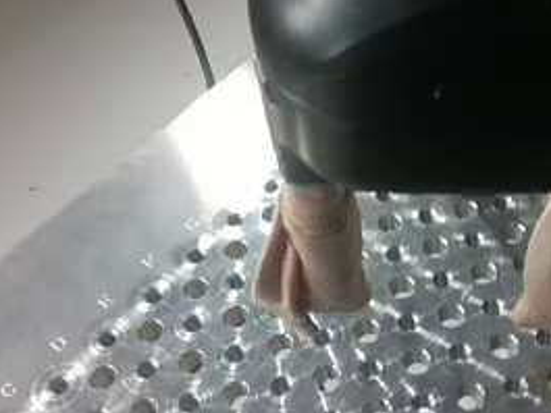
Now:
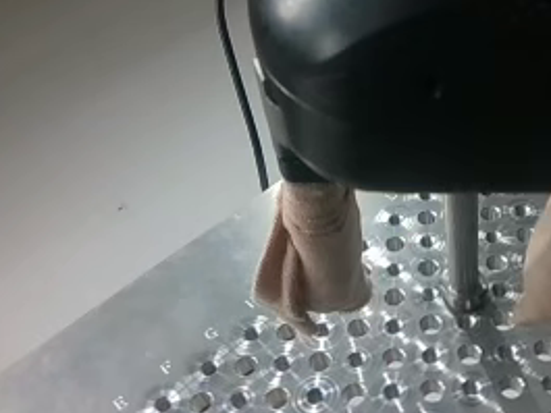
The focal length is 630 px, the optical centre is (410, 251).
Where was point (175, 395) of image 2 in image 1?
[120, 327]
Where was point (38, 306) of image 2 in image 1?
out of view
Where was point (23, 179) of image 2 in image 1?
out of view
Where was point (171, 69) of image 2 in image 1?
[54, 45]
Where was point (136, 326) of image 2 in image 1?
[63, 263]
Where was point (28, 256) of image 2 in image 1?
out of view
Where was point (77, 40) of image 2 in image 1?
out of view
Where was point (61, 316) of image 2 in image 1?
out of view
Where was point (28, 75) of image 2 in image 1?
out of view
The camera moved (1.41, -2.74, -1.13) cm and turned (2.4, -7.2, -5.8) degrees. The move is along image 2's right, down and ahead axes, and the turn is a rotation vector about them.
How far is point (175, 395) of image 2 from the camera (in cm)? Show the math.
In image 1: (120, 327)
Lens distortion: small
Without the rotation = (120, 327) rotated by (-2.4, 7.2, 5.8) degrees = (203, 325)
Shift in y = 325 - 395 = -70 px
Pixels from centre = 325 - 251 = 74 px
Depth = (focal length * move down - pixels from centre * move ahead) / shift = (630 * (-2.74) - 74 * (-1.13)) / (-70) = (-1726.2 - (-83.62)) / (-70) = -1642.58 / (-70) = 23.5 cm
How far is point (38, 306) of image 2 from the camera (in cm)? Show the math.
In image 1: out of view, so can't triangulate
Estimated depth: about 116.3 cm
